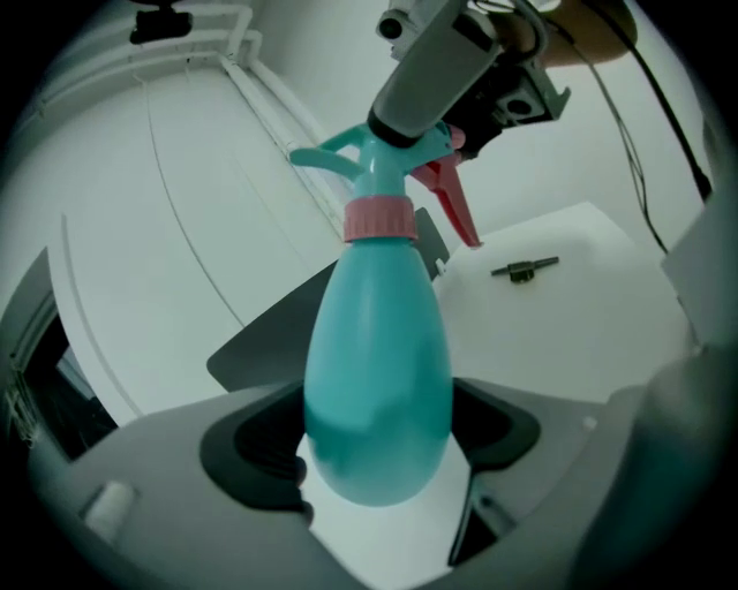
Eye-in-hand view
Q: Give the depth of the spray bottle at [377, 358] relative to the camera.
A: 0.067 metres
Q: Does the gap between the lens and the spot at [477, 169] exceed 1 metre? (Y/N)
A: N
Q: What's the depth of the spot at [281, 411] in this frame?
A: 0.066 metres
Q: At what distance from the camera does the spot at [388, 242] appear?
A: 0.082 metres
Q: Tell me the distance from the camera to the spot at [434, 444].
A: 0.067 metres
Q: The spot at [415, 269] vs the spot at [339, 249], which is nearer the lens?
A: The spot at [415, 269]
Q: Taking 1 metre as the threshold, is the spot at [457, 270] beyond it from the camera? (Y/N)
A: N
